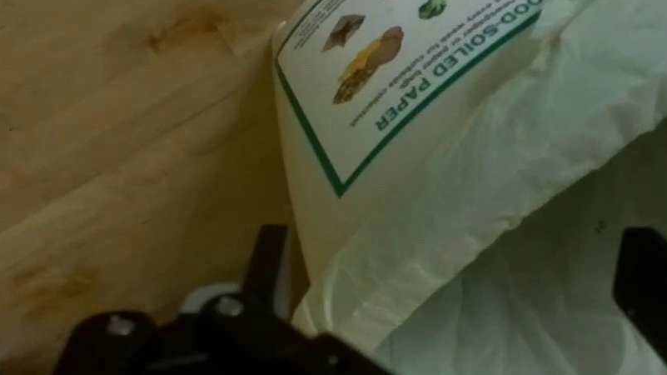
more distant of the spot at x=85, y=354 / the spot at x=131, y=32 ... The spot at x=131, y=32
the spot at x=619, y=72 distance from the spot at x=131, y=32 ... 0.23m
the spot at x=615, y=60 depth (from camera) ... 0.16m
